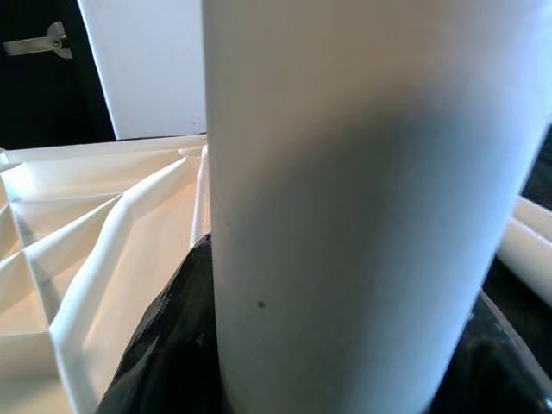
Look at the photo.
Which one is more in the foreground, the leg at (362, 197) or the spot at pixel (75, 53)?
leg at (362, 197)
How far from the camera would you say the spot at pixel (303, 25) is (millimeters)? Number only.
43
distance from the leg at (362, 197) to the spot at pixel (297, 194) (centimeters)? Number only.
0.9
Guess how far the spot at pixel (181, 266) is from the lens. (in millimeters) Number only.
73
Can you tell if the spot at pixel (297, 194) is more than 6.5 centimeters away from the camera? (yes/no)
no
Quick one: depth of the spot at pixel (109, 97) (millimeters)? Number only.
608
